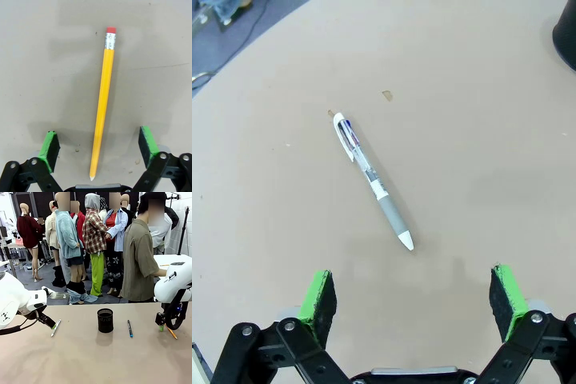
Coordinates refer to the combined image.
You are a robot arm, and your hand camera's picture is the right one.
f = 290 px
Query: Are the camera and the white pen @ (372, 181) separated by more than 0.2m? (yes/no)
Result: yes
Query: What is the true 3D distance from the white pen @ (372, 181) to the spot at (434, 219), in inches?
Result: ~2.4in
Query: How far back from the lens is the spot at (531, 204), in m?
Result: ~0.228m
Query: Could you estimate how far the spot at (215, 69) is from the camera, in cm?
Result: ~143.4cm
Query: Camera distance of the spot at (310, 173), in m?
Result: ~0.272m
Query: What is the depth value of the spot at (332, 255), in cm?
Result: ~25.8cm
